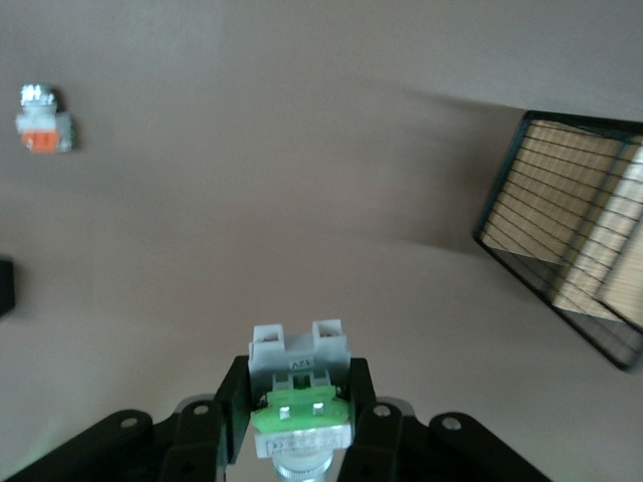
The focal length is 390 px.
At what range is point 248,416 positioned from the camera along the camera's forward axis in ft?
0.493

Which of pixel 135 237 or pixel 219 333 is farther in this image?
pixel 219 333

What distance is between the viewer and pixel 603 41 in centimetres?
40.4

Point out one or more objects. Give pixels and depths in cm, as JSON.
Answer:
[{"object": "green button", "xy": [299, 386], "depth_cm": 14.4}]

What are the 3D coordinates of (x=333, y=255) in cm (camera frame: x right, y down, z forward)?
(1.0, 1.3, 48.5)

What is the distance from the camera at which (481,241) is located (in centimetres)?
46.9

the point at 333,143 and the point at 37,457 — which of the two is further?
the point at 37,457

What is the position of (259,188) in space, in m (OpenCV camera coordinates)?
(-0.075, -0.066, 0.449)

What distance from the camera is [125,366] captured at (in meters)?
0.537

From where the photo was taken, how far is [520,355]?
1.829ft

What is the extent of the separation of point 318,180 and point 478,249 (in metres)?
0.220

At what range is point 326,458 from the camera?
0.157m

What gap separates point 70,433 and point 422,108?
0.671m

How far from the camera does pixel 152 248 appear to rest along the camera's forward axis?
47.1cm

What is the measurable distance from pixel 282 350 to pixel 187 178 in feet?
1.152

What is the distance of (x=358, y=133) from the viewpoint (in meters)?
0.430

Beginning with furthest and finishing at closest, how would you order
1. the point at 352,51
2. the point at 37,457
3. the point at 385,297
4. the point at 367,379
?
the point at 37,457
the point at 385,297
the point at 352,51
the point at 367,379

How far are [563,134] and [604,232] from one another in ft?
0.539
